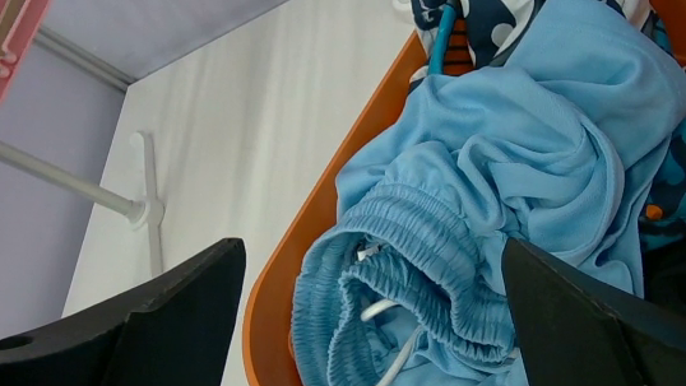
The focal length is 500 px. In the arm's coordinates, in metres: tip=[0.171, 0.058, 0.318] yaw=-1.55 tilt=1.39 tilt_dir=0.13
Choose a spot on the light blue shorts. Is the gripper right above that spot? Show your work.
Light blue shorts: at (524, 130)
Spot straight below the gripper: (595, 371)
Gap right in the picture ≈ 0.022 m (measured in the arm's xy plane; from this camera angle, the point appears left of the landing spot)
Gap up in the picture ≈ 0.108 m
Picture right, in the arm's axes = (cos(yaw), sin(yaw)) = (cos(-1.55), sin(-1.55)) = (0.021, -1.000)
Picture up, in the arm's axes = (-sin(yaw), cos(yaw)) = (1.000, 0.021)
Move = gap right × picture right + gap up × picture up = 0.022 × (0.021, -1.000) + 0.108 × (1.000, 0.021) = (0.108, -0.020) m
Target = tip + move = (0.171, 0.058) + (0.108, -0.020) = (0.279, 0.038) m
Length of the move = √(0.108² + (-0.020)²) = 0.110 m
Lined up (within 0.02 m)? 0.110 ≥ 0.02, so no
